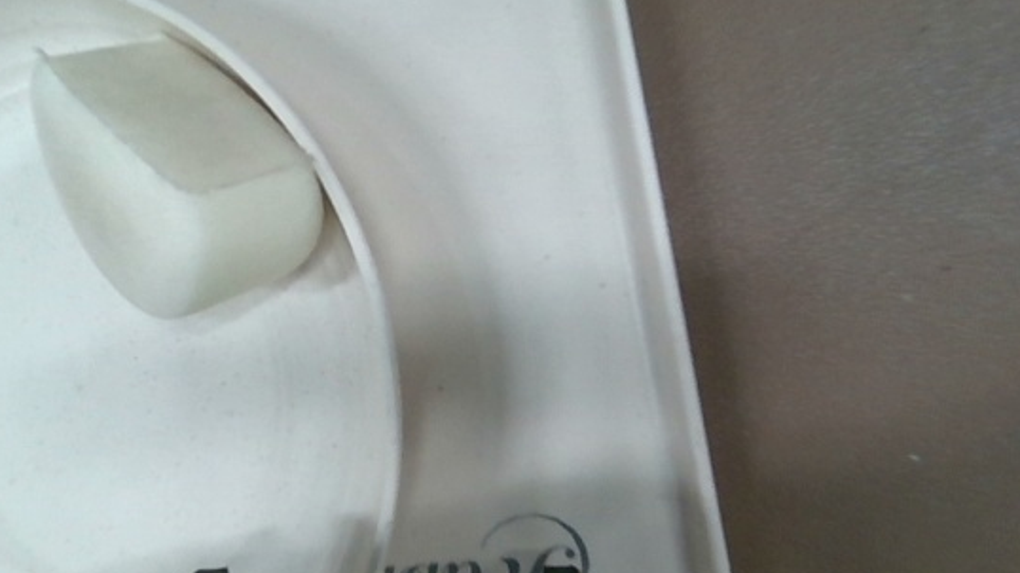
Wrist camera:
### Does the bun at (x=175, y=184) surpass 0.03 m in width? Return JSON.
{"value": true}

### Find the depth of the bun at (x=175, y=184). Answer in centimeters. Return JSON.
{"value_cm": 14.1}

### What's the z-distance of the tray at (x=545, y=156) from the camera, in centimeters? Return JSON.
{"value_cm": 15.9}

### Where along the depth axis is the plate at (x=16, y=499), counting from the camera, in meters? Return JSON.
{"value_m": 0.217}

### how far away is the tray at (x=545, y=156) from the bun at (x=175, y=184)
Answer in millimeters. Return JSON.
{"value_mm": 77}

